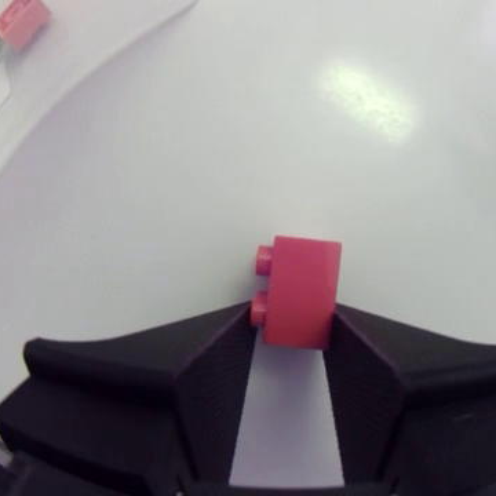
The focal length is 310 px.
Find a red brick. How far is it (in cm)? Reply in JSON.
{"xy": [299, 288], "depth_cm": 9.5}
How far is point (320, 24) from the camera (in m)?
0.127
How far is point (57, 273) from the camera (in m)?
0.112
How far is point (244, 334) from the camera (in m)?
0.090
